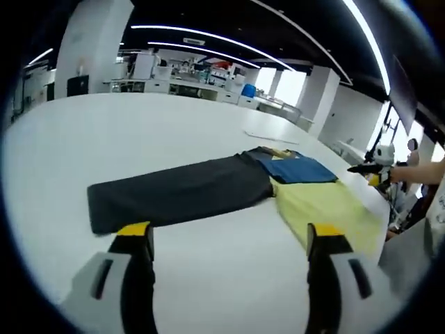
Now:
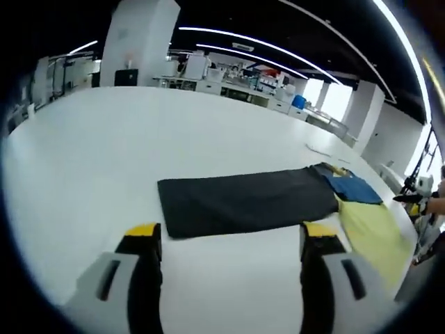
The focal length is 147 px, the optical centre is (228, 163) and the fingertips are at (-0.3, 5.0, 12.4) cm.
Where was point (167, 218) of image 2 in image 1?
[93, 219]
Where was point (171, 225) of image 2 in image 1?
[96, 224]
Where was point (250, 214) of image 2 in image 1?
[169, 207]
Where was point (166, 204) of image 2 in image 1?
[93, 206]
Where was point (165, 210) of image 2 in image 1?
[92, 212]
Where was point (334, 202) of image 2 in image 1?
[268, 187]
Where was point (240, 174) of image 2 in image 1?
[161, 170]
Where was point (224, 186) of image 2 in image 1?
[147, 183]
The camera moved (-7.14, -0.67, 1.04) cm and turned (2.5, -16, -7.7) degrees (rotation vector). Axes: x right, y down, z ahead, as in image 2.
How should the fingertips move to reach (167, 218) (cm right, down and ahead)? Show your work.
Same point in image 1: (93, 219)
Lens distortion: too large to triangulate
Depth ~ 14.4 cm
Right of the camera ~ -6.8 cm
Down from the camera ~ 6.1 cm
From the fingertips = (right, down, depth) - fingertips = (-6.8, 6.1, 14.4) - (-0.3, 5.0, 12.4) = (-6.5, 1.1, 2.0) cm
Between the fingers? no
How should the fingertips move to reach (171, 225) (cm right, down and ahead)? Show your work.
Same point in image 1: (96, 224)
Lens distortion: too large to triangulate
Depth ~ 13.9 cm
Right of the camera ~ -6.2 cm
Down from the camera ~ 6.7 cm
From the fingertips = (right, down, depth) - fingertips = (-6.2, 6.7, 13.9) - (-0.3, 5.0, 12.4) = (-5.9, 1.7, 1.5) cm
Between the fingers? no
